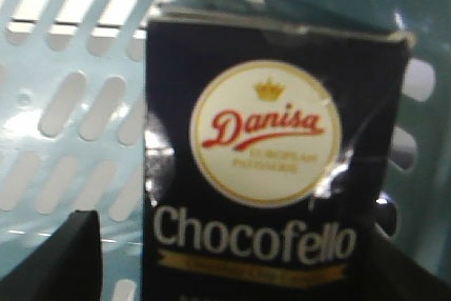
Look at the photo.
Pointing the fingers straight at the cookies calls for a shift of 9 millimeters to the right and 28 millimeters up.
